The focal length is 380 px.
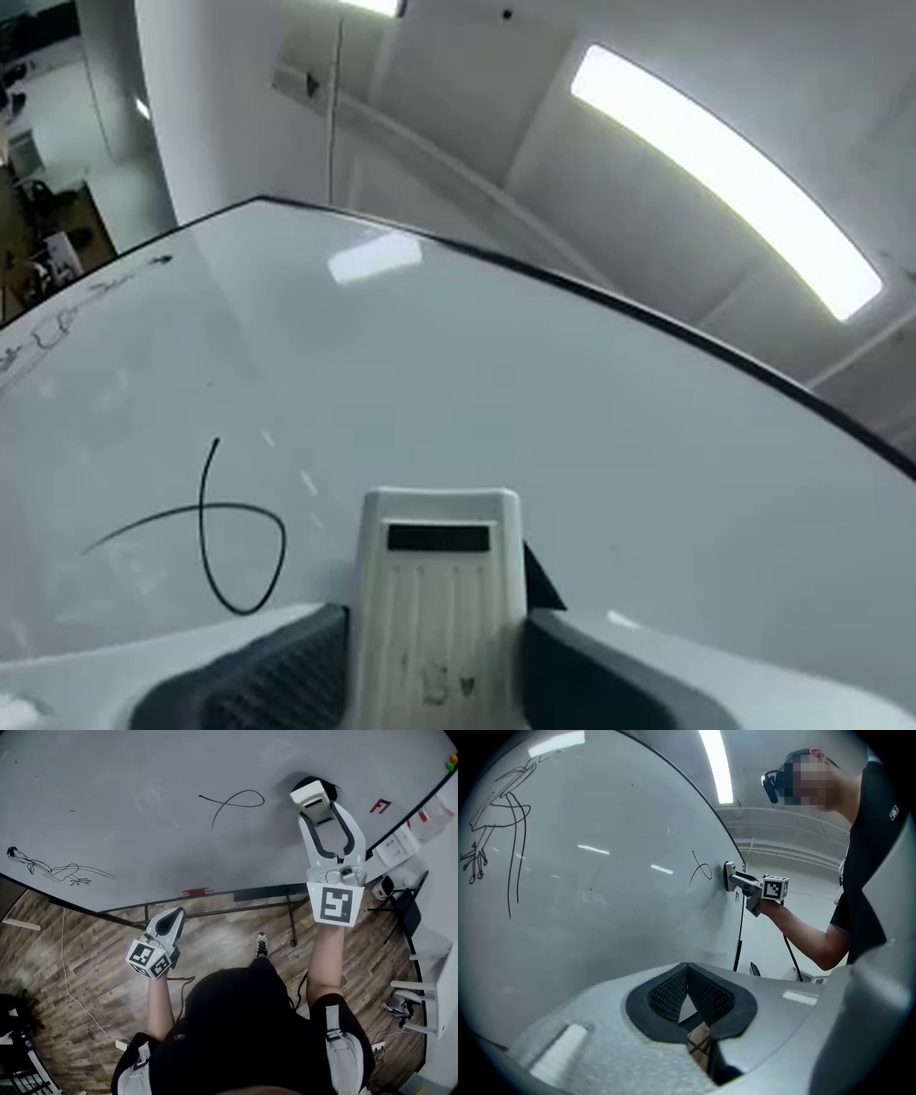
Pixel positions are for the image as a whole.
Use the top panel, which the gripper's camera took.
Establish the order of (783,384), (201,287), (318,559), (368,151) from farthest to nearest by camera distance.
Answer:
(368,151)
(201,287)
(783,384)
(318,559)

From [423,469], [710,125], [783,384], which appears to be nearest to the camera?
[423,469]

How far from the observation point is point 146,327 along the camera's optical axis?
339 millimetres

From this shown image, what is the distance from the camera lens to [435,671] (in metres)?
0.080

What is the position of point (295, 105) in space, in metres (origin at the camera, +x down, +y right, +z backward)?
(-2.796, -1.648, -3.484)

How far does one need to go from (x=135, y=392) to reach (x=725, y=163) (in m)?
1.531

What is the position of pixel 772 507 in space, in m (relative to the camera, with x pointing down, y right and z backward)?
(0.084, 0.204, -0.194)

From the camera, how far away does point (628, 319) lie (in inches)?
13.74

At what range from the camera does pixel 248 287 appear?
394 mm

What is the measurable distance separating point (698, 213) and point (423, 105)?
7.017ft

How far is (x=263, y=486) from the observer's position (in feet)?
0.642

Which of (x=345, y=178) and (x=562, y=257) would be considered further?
(x=345, y=178)

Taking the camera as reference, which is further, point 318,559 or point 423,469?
point 423,469

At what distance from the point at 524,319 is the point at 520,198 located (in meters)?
2.543

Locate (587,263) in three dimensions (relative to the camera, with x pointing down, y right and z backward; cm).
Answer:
(-68.7, 85.5, -245.5)

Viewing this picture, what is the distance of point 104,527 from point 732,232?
2.411 metres

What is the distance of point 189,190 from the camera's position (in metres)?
3.656

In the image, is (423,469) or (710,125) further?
(710,125)

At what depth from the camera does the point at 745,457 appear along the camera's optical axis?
0.739 feet

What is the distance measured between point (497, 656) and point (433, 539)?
38mm

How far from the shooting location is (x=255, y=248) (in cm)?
49.8

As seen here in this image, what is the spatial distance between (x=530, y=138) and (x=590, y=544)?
8.798 ft

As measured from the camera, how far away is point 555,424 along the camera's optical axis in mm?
243
